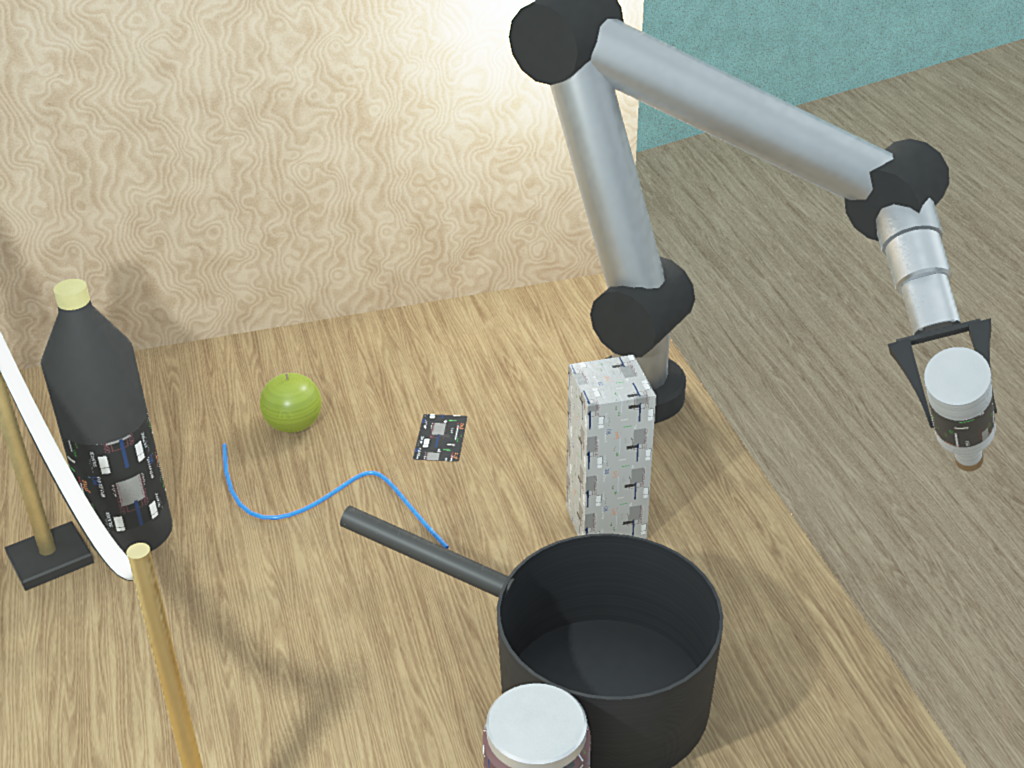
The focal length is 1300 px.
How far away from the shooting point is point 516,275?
178.9 centimetres

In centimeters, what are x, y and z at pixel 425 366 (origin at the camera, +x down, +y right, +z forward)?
(-2.2, -11.0, 165.1)

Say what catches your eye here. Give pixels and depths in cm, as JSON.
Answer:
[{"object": "bottle", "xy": [961, 404], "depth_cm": 122.5}]

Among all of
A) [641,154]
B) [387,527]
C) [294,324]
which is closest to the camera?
[387,527]

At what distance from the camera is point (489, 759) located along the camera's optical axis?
101.7cm

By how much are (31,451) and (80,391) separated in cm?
32.4

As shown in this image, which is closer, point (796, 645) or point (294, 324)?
point (796, 645)

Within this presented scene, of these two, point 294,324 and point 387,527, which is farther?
point 294,324

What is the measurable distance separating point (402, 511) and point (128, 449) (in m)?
0.302

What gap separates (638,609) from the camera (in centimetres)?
127.2

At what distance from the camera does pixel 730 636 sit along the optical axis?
127.6 centimetres

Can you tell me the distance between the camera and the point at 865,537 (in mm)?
2691

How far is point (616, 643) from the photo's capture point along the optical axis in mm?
1265

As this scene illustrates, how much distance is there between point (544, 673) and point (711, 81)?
2.102ft

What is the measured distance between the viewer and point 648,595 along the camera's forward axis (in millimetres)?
1255

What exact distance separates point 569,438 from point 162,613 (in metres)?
0.561

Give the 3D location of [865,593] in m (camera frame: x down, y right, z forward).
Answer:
(0.413, 0.697, 2.562)

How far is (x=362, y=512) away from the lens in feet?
3.993
